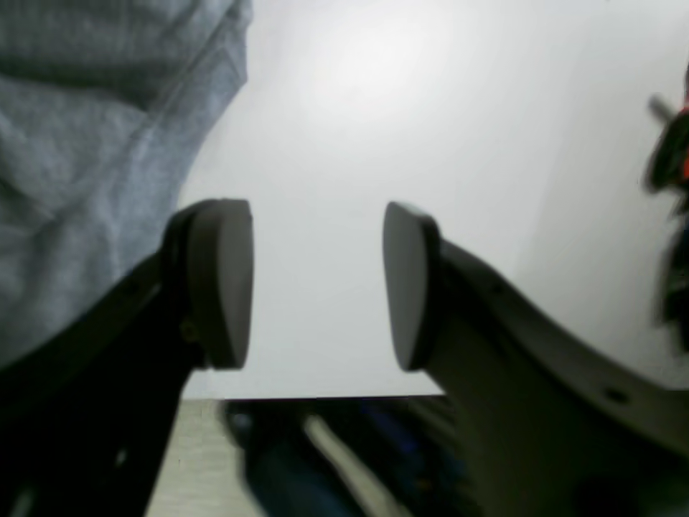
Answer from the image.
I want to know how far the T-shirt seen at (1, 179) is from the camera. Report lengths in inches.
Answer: ~5.5 inches
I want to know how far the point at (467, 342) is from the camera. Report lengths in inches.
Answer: ~3.2 inches
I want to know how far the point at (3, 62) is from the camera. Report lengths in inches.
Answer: ~5.2 inches
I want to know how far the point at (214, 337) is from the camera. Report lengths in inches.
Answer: ~3.4 inches
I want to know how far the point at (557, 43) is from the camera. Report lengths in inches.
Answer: ~12.6 inches
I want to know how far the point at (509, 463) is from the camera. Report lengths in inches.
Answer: ~2.8 inches
